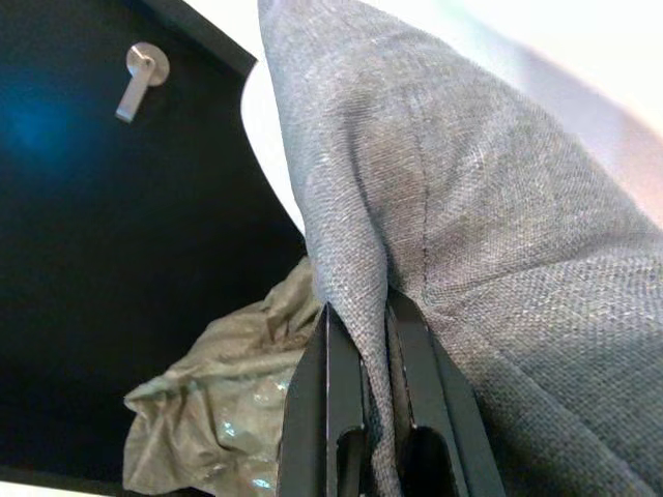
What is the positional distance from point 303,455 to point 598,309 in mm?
61

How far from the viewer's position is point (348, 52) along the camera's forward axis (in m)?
0.132

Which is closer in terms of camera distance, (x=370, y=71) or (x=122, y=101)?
(x=370, y=71)

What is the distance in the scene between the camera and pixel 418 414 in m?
0.067

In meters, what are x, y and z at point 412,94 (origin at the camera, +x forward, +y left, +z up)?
(0.121, -0.024, 0.043)

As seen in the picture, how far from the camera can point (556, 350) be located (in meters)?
0.078

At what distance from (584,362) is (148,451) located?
2.202 ft

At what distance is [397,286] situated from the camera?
0.106 meters

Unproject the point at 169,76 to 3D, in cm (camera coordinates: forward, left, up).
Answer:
(66.3, 25.5, 26.5)

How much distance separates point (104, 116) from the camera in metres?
0.635

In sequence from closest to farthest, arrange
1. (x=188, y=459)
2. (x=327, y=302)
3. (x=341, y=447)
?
(x=341, y=447) < (x=327, y=302) < (x=188, y=459)

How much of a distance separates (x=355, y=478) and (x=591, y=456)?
39 mm

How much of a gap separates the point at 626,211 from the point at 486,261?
0.045 metres

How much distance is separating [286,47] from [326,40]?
24 millimetres

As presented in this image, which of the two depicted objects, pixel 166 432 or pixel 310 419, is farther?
pixel 166 432

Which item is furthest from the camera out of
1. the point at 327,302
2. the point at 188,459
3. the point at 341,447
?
the point at 188,459

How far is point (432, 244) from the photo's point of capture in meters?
0.108

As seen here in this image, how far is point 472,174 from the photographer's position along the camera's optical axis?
0.366 ft

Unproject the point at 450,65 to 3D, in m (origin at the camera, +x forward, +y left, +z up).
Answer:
(0.134, -0.038, 0.057)

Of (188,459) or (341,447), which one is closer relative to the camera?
(341,447)

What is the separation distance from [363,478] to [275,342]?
25.07 inches

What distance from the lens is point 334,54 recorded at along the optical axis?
5.24 inches

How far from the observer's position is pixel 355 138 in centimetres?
11.3
